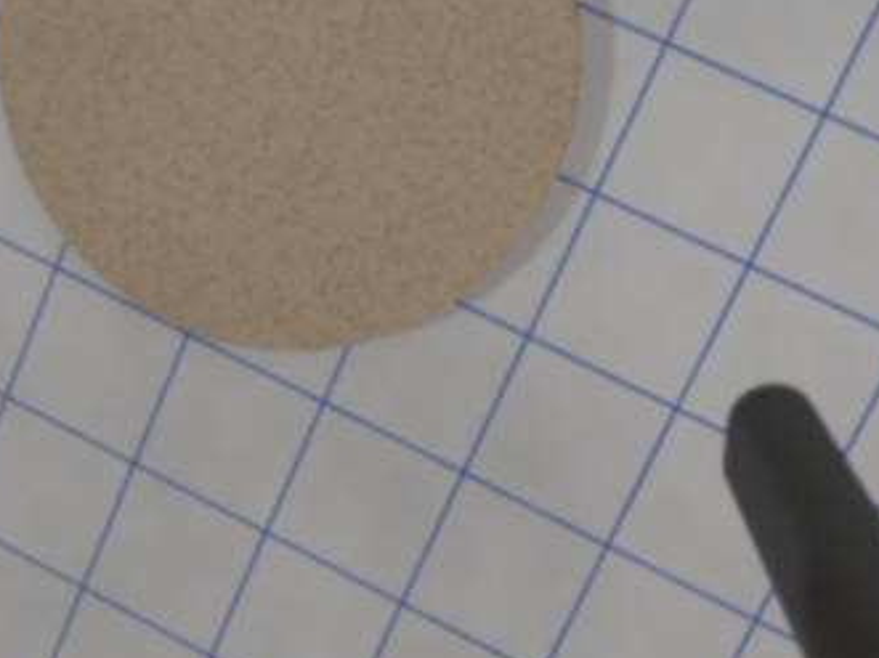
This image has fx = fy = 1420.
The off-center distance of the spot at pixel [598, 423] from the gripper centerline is 43mm to the right.
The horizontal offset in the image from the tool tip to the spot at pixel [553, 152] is 35mm to the right.
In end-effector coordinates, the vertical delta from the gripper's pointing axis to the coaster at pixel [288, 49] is 15mm up.
